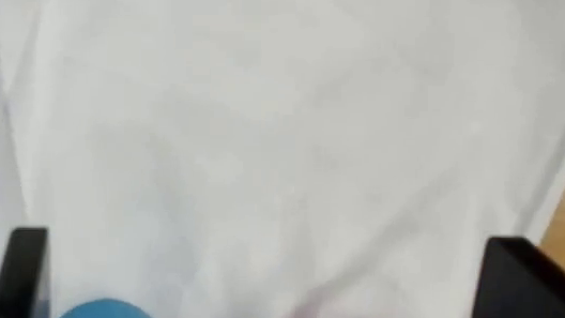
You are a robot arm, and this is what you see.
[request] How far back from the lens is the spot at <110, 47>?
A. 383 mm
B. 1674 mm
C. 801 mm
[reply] A. 383 mm
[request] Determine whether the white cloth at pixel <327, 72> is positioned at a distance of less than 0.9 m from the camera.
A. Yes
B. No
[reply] A. Yes
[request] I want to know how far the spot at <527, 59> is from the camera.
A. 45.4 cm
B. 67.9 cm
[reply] A. 45.4 cm
